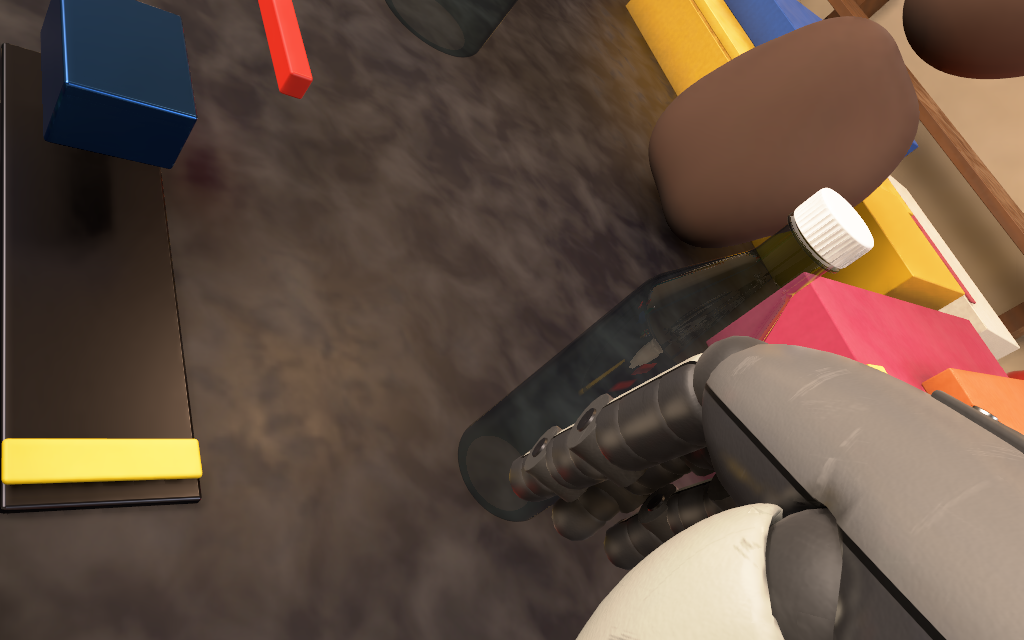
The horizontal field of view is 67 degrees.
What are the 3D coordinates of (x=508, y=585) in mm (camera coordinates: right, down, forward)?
(-2, 153, 447)

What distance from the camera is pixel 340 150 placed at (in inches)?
22.80

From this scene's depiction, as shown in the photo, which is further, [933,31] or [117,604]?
[933,31]

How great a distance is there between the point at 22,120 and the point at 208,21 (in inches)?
7.59

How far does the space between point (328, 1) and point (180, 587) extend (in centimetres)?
53.2

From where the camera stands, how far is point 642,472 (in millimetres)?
147

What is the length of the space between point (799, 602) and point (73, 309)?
38.6 centimetres

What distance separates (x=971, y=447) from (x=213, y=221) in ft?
1.50

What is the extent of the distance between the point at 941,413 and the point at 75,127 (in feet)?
1.31

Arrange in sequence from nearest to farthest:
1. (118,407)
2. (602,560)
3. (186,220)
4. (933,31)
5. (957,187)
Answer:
1. (118,407)
2. (186,220)
3. (602,560)
4. (933,31)
5. (957,187)

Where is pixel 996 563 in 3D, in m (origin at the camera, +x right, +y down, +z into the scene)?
(0.036, 0.018, 0.058)

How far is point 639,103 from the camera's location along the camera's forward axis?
1036 millimetres

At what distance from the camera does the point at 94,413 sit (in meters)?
0.35

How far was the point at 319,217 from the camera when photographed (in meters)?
0.52

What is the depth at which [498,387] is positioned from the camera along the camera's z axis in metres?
0.54

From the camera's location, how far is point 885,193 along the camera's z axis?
993 millimetres

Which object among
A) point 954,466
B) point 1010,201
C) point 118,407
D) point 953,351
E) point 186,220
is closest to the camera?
point 954,466

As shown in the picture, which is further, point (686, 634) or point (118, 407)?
point (118, 407)

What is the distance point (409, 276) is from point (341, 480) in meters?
0.17

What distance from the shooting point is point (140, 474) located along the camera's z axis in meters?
0.34

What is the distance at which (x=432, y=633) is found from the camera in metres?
0.40

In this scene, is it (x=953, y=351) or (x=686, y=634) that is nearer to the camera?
(x=686, y=634)

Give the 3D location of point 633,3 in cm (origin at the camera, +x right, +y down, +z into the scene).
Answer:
(19.3, -50.3, 123.6)
